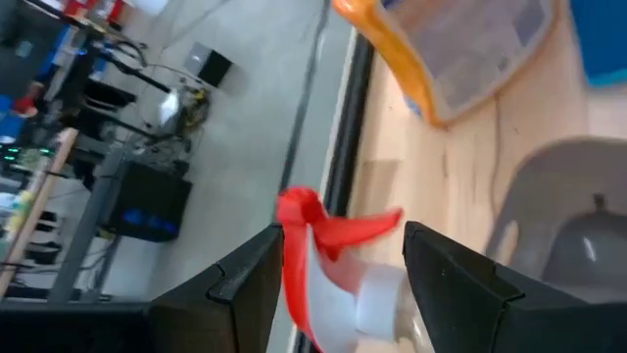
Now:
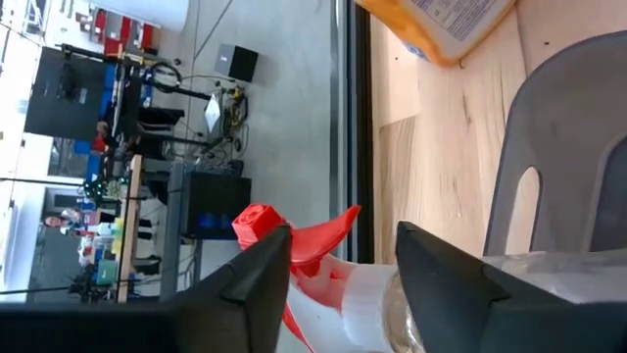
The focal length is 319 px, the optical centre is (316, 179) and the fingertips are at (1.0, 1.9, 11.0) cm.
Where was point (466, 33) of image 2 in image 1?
[458, 105]
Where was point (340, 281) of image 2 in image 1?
[357, 271]
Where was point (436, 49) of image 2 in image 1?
[432, 110]
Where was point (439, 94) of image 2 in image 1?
[424, 148]
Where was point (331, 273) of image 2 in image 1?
[349, 263]
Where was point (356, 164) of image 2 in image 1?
[337, 190]
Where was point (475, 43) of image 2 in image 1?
[462, 115]
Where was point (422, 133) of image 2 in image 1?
[403, 178]
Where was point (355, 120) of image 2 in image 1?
[344, 149]
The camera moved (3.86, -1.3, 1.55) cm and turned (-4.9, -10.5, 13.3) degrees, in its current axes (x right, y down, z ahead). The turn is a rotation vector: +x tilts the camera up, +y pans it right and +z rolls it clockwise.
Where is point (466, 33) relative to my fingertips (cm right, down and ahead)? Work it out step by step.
In image 1: (458, 105)
Lens distortion: small
Without the rotation = (458, 105) rotated by (4.9, 10.5, -13.3) degrees = (512, 24)
Shift in x = 512 - 466 = 46 px
Pixels from centre = 512 - 316 = 196 px
Depth = (focal length * move right - pixels from centre * move ahead) / shift = (319 * 3.86 - 196 * 1.55) / 46 = (1231.34 - 303.8) / 46 = 927.54 / 46 = 20.2 cm
Right of the camera: about 9.6 cm
Down from the camera: about -9.3 cm
Offset = (right, down, depth) - fingertips = (9.6, -9.3, 20.2) - (1.0, 1.9, 11.0) = (8.6, -11.2, 9.2) cm
Between the fingers? no
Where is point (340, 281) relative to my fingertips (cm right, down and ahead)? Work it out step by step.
In image 1: (357, 271)
Lens distortion: small
Without the rotation = (357, 271) rotated by (4.9, 10.5, -13.3) degrees = (435, 227)
Shift in x = 435 - 340 = 95 px
Pixels from centre = 435 - 316 = 119 px
Depth = (focal length * move right - pixels from centre * move ahead) / shift = (319 * 3.86 - 119 * 1.55) / 95 = (1231.34 - 184.45) / 95 = 1046.89 / 95 = 11.0 cm
Right of the camera = (x - centre x) * depth / focal length = (340 - 316) * 11.0 / 319 = 0.8 cm
Down from the camera = (y - centre y) * depth / focal length = (281 - 179) * 11.0 / 319 = 3.5 cm
Offset = (right, down, depth) - fingertips = (0.8, 3.5, 11.0) - (1.0, 1.9, 11.0) = (-0.2, 1.6, 0.0) cm
Between the fingers? maybe
